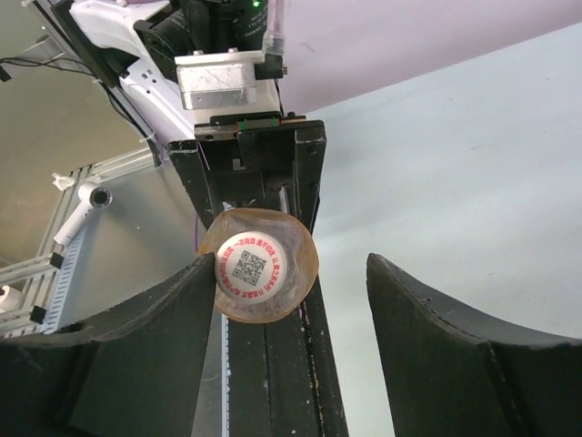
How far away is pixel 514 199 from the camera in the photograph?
53.2cm

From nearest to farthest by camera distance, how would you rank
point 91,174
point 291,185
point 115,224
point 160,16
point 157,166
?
point 291,185 → point 160,16 → point 115,224 → point 157,166 → point 91,174

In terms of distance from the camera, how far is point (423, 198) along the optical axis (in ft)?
1.910

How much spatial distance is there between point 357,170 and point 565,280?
0.355 m

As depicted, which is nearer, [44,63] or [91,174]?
[44,63]

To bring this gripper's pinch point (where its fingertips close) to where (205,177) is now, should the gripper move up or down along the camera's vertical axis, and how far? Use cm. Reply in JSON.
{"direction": "up", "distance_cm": 4.8}

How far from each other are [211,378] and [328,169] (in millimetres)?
413

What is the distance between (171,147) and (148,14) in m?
0.210

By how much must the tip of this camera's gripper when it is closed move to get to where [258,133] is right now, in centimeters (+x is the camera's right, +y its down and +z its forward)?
(-2.4, -7.8, 10.1)

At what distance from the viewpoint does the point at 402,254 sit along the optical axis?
537mm

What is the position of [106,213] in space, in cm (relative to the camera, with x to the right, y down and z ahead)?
(-43.5, -1.7, 81.7)

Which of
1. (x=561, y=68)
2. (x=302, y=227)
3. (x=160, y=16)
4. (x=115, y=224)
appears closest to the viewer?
(x=302, y=227)

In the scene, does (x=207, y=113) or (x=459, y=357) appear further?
(x=207, y=113)

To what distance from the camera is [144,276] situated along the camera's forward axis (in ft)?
2.189

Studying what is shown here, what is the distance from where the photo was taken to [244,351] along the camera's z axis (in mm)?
514

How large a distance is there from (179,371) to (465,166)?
23.72 inches

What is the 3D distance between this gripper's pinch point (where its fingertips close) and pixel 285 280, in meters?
0.015

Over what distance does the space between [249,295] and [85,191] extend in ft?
2.639

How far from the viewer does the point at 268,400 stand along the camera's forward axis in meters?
0.466

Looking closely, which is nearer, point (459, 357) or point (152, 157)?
point (459, 357)

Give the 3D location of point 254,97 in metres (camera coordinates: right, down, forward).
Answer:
(-0.023, -0.070, 0.202)

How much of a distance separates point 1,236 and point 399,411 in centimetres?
133.4

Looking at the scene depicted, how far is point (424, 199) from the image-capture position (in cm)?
58.0

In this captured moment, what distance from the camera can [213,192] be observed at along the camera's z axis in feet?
0.930

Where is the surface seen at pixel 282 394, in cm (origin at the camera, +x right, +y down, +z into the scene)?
(-1.7, 22.9, 46.7)

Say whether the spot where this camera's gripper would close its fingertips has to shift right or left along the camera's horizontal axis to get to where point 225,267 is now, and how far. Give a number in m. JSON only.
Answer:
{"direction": "left", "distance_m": 0.027}

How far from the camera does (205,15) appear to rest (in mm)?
243
